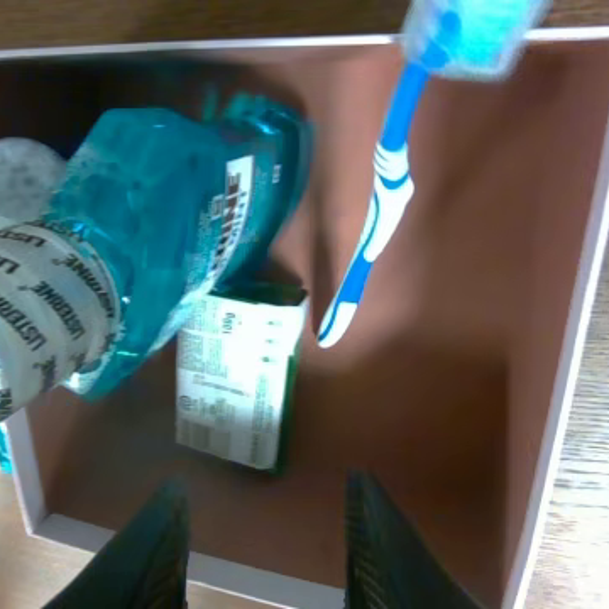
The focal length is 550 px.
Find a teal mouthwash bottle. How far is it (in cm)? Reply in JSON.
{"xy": [43, 305], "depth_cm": 9.5}
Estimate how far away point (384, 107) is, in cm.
21.7
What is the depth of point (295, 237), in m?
0.25
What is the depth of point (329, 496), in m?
0.26
